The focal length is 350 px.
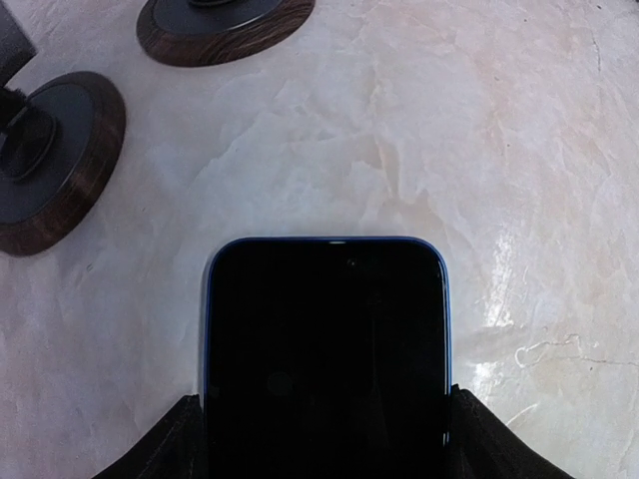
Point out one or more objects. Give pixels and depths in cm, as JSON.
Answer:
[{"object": "phone", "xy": [326, 350], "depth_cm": 9.5}, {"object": "pale marbled table", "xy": [450, 121], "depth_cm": 12.7}]

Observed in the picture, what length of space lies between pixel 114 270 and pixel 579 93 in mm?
223

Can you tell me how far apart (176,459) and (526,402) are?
4.28 inches

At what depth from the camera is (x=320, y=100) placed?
13.0 centimetres

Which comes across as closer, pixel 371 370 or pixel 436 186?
pixel 371 370

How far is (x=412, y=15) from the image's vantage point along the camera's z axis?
14.6cm

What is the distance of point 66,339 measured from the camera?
0.338ft

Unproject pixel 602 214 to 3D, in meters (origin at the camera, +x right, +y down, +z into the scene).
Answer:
(0.119, -0.011, 0.116)

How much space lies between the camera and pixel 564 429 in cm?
9.2

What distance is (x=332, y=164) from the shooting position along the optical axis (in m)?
0.12

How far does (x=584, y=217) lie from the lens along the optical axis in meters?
0.12

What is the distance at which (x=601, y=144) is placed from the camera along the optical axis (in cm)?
12.6

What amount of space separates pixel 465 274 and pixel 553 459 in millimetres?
78

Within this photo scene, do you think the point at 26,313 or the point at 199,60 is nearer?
the point at 26,313

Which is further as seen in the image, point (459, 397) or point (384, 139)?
point (384, 139)

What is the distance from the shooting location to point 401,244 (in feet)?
0.33

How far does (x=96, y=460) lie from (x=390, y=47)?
204 mm

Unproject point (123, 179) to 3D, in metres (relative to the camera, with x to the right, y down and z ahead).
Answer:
(-0.076, -0.024, 0.121)
